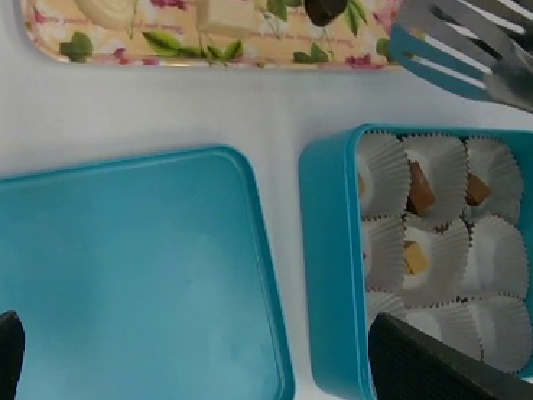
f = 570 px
If the brown chocolate at column 423, row 198 is going to bump into the dark round chocolate at column 327, row 2 by moving sideways, it has to move which way in the picture, right or left?
Answer:
left
If the brown chocolate at column 423, row 198 rolls and bumps the dark round chocolate at column 327, row 2, does the dark round chocolate at column 327, row 2 get pushed left or right as the camera sees it?
Answer:
left
After mirroring the image left-to-right, which would appear higher, the dark round chocolate at column 327, row 2 or the brown chocolate at column 423, row 198?
Answer:
the dark round chocolate
